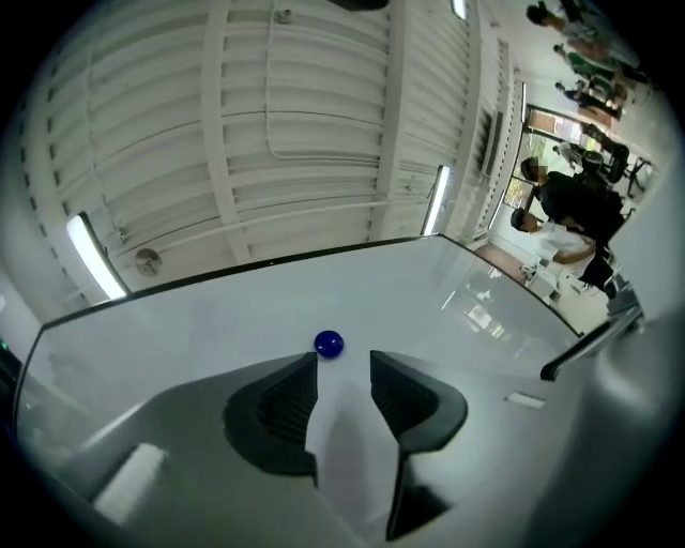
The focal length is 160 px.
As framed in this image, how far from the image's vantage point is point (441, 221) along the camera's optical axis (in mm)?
2633

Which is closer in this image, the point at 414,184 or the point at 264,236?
the point at 264,236

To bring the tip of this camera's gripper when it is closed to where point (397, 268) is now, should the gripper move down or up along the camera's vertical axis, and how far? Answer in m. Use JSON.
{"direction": "up", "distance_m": 0.064}

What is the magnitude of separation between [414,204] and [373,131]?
4.011ft

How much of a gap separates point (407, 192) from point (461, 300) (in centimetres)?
216.1

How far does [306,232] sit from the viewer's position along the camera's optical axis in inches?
62.62

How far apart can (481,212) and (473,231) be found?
496 mm

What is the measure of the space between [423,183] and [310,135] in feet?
5.465

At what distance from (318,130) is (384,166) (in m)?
0.750

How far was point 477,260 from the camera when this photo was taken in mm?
373

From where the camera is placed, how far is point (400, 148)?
1.303m

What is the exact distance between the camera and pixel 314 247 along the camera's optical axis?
1.746 meters

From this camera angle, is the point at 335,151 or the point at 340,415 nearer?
the point at 340,415

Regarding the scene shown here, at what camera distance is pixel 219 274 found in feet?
0.698

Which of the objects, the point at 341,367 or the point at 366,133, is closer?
the point at 341,367

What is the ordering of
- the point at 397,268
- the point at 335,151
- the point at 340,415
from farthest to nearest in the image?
the point at 335,151 > the point at 397,268 > the point at 340,415

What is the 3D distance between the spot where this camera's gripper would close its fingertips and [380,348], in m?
0.057

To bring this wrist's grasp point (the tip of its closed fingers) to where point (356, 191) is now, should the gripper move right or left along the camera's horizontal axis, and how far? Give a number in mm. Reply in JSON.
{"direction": "right", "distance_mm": 144}

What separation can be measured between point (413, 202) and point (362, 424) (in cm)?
250.7

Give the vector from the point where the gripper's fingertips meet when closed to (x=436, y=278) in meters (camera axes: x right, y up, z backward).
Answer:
(0.140, 0.046, -0.125)

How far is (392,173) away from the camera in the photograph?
1.439 m

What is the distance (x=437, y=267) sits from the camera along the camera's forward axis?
0.283 meters

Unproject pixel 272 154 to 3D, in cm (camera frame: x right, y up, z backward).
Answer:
(-53.7, 92.1, -101.7)

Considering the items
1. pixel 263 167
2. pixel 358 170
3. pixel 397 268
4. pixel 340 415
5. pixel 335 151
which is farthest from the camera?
pixel 358 170

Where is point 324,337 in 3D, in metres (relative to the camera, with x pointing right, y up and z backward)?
(-0.017, -0.060, -0.147)

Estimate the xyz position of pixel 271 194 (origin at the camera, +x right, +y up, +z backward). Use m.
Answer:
(-0.588, 0.665, -1.196)

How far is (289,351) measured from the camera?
0.141 metres
